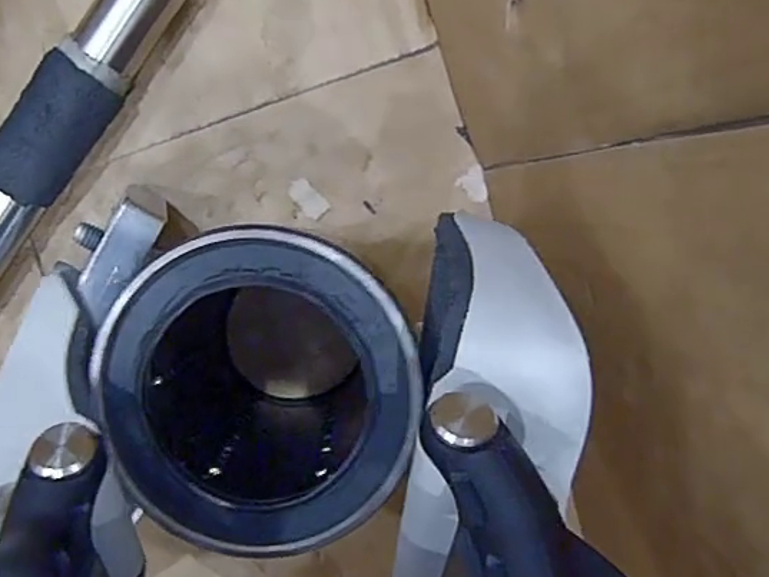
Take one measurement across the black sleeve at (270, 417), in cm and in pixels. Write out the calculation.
Actual size: about 5.2 cm
Edges: (200, 238), (321, 546)
Apparent size = sqrt((321 - 200)^2 + (546 - 238)^2) = 331 px
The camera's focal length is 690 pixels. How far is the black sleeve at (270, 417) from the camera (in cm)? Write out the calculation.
Distance from the camera = focal length * actual size / apparent size = 690 * 5.2 / 331 = 10.8 cm
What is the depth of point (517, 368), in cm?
8.9
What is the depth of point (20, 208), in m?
0.16
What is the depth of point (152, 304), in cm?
10.7
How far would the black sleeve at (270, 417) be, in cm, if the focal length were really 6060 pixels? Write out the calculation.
Distance from the camera = focal length * actual size / apparent size = 6060 * 5.2 / 331 = 95.2 cm
